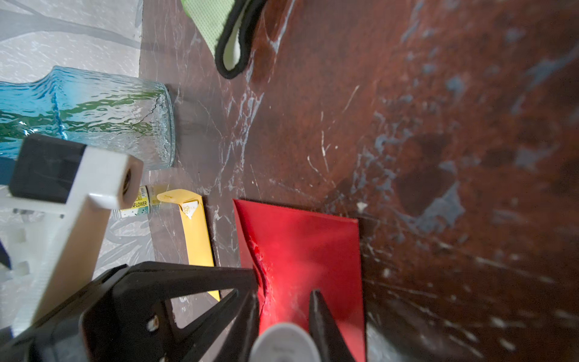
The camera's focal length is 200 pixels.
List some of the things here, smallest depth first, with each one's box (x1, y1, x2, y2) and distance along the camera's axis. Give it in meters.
red envelope: [233, 200, 365, 362]; 0.118 m
blue glass vase: [0, 66, 175, 170]; 0.256 m
yellow envelope: [157, 189, 220, 301]; 0.258 m

